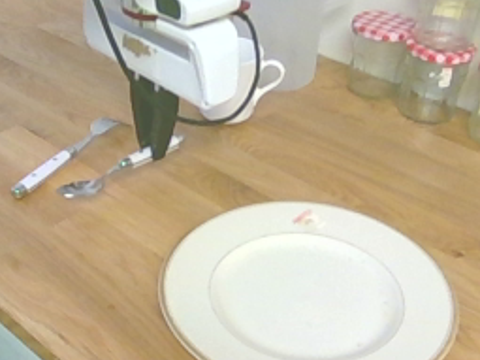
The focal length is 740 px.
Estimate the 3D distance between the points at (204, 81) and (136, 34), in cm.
10.2
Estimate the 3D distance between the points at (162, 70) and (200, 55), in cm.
6.8
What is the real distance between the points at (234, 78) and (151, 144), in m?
0.14
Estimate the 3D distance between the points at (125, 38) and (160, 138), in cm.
10.7
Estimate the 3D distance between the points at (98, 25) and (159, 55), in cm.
9.6
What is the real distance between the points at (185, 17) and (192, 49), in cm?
3.1
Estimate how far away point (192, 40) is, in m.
0.64
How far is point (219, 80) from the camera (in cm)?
66.4
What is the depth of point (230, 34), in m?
0.66
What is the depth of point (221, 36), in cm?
65.0
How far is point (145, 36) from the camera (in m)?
0.71
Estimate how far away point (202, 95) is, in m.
0.67
